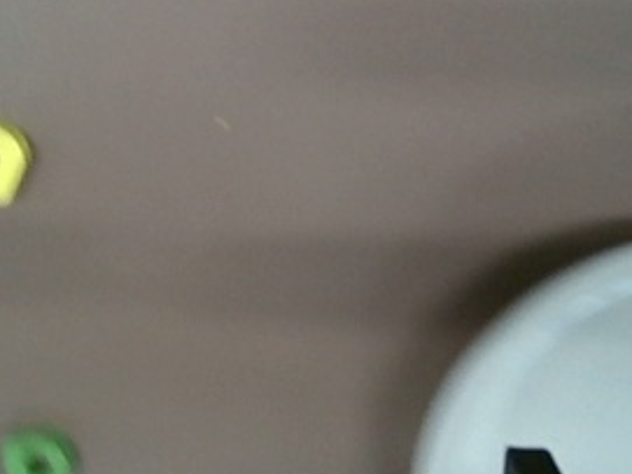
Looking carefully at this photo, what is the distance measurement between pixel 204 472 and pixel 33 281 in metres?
0.098

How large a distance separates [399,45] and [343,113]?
29 mm

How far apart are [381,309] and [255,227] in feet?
0.177

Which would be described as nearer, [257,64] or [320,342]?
[257,64]

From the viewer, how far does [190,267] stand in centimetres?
32.1

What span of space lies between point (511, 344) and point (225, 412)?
10.8 centimetres

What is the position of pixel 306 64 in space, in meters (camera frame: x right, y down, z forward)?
(-0.003, -0.057, 0.294)

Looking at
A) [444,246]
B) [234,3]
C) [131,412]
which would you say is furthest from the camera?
[131,412]

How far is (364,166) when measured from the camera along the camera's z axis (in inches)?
12.08

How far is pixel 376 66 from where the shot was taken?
11.57 inches

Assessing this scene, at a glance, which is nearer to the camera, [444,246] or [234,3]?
[234,3]

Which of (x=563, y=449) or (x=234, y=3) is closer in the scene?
(x=234, y=3)

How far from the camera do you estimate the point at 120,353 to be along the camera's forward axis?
1.094 ft

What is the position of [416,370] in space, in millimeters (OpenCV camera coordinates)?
(36, 47, 335)

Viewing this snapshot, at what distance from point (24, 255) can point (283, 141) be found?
10.1 cm

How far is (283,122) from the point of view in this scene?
301 mm

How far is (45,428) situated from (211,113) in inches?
5.44

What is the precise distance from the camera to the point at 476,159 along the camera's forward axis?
0.306 m

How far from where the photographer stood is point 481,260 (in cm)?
31.9

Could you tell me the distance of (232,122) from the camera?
11.84 inches

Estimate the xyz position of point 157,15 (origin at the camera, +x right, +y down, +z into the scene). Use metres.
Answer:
(-0.052, -0.072, 0.287)

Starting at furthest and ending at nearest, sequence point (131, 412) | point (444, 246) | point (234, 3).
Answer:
point (131, 412), point (444, 246), point (234, 3)

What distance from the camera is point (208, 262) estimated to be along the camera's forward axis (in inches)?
12.60
